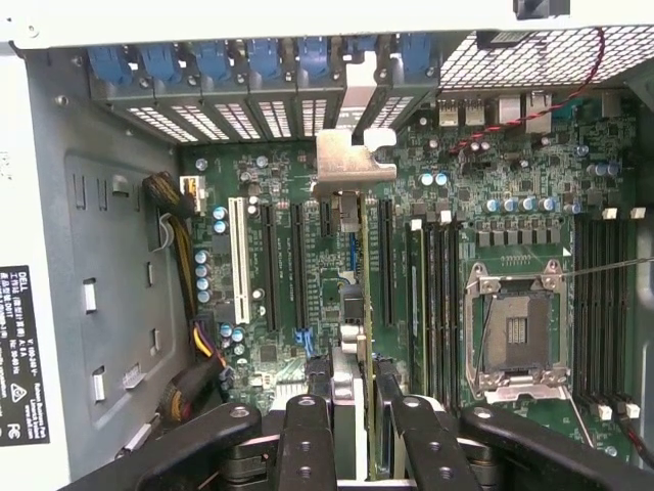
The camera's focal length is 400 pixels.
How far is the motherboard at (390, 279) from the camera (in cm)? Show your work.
Actual size ≈ 31.7 cm
Edge pixels: (195, 273), (632, 287)
Size in the image = √((632 - 195)² + (287 - 273)²) = 437 px
Depth = focal length × actual size / size in the image = 400 × 31.7 / 437 = 29.0 cm
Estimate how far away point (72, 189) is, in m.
0.156
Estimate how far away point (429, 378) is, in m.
0.291
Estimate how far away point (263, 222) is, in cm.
27.6
